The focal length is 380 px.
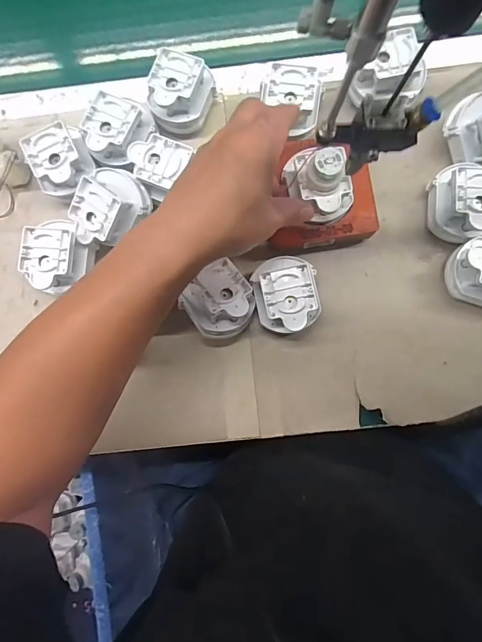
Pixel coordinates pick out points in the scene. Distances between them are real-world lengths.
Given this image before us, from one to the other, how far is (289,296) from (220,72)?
26.3cm

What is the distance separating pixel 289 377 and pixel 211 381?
0.252 feet

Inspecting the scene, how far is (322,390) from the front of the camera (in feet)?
1.205

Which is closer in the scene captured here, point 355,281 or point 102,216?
point 102,216

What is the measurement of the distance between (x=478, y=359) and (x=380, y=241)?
14.7 cm

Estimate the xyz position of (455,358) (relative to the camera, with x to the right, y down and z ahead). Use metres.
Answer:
(0.207, 0.036, 0.367)

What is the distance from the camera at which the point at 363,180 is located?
35.6cm

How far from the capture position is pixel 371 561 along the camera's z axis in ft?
0.756

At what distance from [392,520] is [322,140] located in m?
0.252

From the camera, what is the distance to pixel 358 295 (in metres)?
0.377

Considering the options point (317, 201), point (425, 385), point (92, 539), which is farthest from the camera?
point (92, 539)

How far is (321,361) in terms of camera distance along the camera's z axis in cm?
37.2

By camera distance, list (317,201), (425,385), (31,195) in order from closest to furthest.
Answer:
1. (317,201)
2. (425,385)
3. (31,195)

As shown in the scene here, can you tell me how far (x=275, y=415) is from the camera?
0.365 meters

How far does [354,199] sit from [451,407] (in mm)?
217

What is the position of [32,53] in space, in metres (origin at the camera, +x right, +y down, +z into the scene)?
(-0.239, -0.308, 0.438)

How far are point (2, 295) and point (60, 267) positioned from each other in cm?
9.6

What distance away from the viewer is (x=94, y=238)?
1.150 ft

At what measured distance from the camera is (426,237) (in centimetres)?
38.2

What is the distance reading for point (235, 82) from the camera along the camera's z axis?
0.404 metres

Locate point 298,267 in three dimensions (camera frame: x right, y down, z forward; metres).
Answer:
(0.050, -0.047, 0.334)

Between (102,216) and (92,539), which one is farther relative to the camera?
(92,539)
